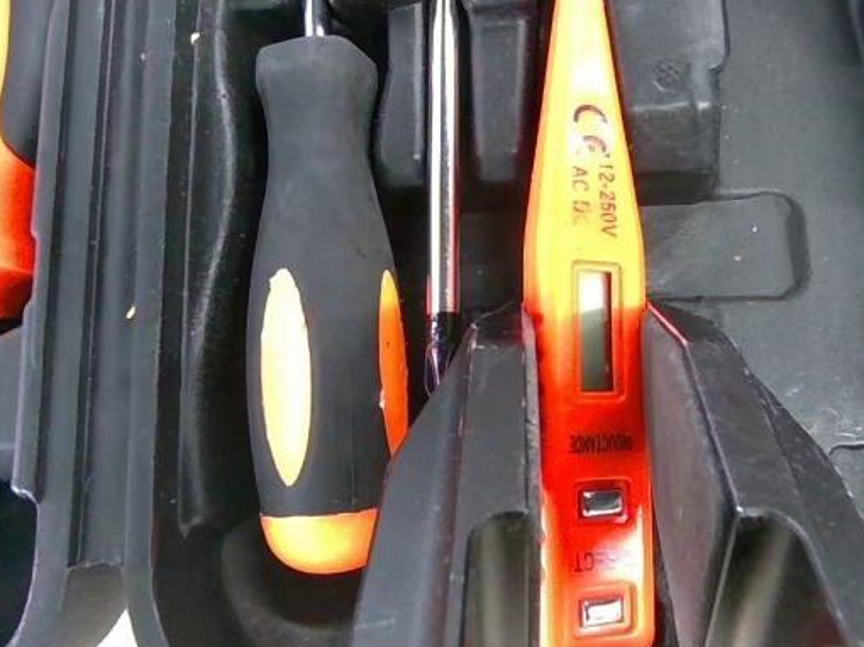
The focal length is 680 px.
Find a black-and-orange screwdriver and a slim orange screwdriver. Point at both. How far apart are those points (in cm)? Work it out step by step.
Black-and-orange screwdriver: pixel (324, 317), depth ≈ 9.7 cm
Slim orange screwdriver: pixel (585, 283), depth ≈ 9.2 cm
Difference in the image plane ≈ 3.8 cm
Depth difference = 9.7 - 9.2 = 0.5 cm
Distance = √(difference in the image plane² + depth difference²) = √(3.8² + 0.5²) = 3.8 cm
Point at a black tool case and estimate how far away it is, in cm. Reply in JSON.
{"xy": [847, 109], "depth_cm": 12.1}
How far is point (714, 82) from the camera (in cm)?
10.3
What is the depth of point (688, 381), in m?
0.07
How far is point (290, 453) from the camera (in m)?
0.09
